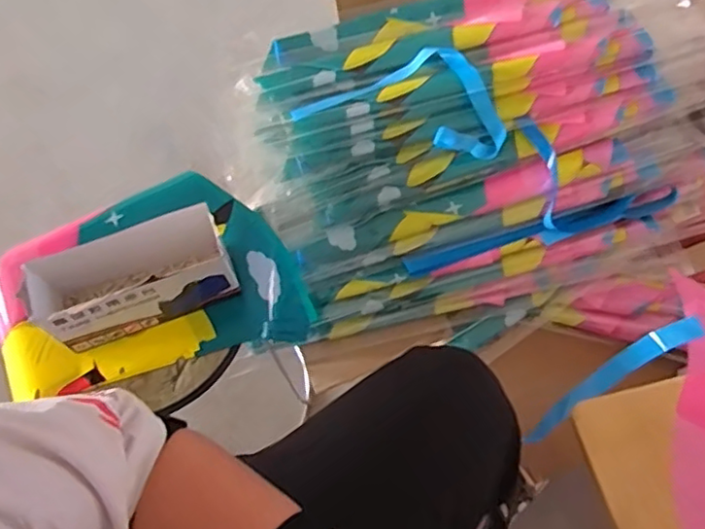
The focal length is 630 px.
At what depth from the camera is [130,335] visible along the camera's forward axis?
75.8cm

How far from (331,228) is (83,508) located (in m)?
0.604

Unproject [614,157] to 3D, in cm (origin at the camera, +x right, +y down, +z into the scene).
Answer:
(37.0, -15.2, 88.9)

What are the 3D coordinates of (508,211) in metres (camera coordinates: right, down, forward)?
(0.223, -0.076, 0.899)

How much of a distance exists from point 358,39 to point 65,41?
1.355 metres

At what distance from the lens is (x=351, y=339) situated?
3.068ft

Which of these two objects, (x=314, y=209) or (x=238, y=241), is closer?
(x=238, y=241)

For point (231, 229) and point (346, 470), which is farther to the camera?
point (231, 229)

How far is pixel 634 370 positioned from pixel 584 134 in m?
0.360

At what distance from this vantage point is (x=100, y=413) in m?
0.399

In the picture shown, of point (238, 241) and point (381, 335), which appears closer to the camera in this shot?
point (238, 241)

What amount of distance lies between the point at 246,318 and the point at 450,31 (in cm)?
51.2

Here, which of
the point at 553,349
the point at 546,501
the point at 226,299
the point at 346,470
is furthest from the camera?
the point at 546,501

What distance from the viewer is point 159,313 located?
2.428 feet

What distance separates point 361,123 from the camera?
0.891 m

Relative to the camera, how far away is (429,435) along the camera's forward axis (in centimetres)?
63.2

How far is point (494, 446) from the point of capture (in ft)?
2.061

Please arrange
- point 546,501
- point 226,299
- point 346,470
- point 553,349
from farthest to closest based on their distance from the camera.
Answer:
point 546,501 → point 553,349 → point 226,299 → point 346,470

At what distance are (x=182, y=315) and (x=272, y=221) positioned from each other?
23.2cm

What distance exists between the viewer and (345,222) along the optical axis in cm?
91.0

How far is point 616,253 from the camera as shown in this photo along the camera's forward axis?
89.1cm

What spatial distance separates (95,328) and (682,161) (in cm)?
84.2

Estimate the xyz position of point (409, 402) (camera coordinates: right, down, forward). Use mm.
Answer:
(58, 139, 638)
